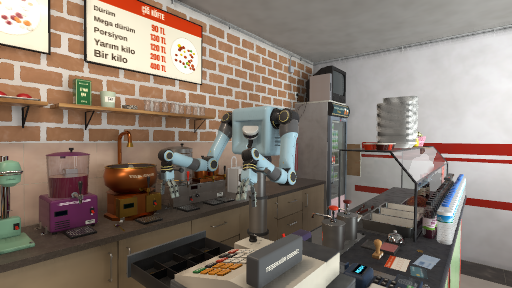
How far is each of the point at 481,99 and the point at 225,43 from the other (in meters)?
2.92

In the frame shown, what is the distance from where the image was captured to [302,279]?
634 mm

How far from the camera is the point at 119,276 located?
60.00 inches

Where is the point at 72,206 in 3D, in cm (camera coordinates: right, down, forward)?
(-104.9, 35.7, 153.7)

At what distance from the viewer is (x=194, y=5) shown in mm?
2492

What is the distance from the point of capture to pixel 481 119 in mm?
3024

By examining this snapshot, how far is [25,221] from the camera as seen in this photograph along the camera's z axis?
5.321 ft

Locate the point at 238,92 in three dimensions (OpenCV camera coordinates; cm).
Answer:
(-19.7, -58.0, 302.7)

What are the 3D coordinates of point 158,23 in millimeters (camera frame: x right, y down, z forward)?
(-817, -1009, 2252)

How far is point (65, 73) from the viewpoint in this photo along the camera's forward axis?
5.804 ft

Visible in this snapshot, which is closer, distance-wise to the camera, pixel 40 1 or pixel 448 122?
pixel 40 1

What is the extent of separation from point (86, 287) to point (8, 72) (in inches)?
50.89

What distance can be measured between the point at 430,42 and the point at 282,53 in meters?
1.82

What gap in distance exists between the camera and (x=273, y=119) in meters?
1.57

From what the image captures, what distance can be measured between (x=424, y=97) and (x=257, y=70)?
2.12m

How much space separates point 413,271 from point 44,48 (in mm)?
2295

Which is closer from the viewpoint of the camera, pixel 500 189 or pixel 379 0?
pixel 379 0

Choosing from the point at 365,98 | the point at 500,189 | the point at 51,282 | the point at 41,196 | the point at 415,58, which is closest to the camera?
the point at 51,282

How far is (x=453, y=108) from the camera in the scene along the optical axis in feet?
10.45

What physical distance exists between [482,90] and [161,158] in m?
3.49

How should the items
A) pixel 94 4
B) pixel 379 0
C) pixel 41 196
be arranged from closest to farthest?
pixel 41 196, pixel 94 4, pixel 379 0

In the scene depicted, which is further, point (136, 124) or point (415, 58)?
point (415, 58)

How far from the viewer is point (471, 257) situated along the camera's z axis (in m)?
3.09
